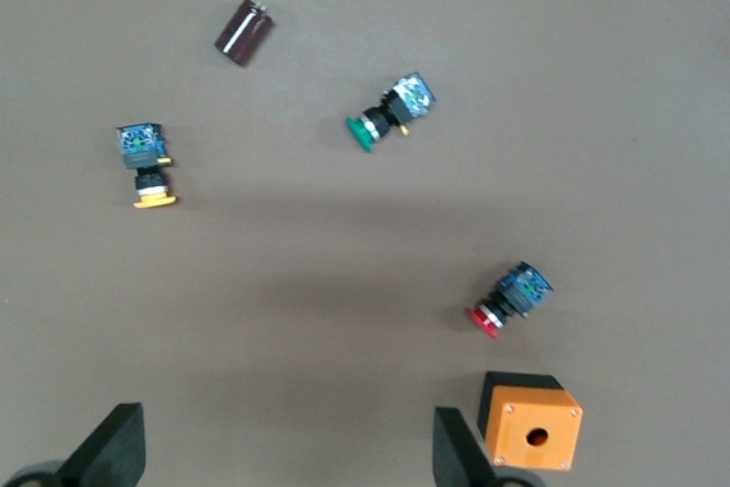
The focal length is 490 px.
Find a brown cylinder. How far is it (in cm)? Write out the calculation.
Location: (250, 24)
Edge pixels: (228, 55), (263, 5)
Apparent size = √((263 − 228)² + (55 − 5)²) = 61 px
True size ≈ 5.3 cm
Depth = focal length × true size ÷ apparent size = 490 × 5.3 ÷ 61 = 42.6 cm
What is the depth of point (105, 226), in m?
0.509
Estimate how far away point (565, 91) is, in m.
0.463
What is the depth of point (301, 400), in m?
0.550
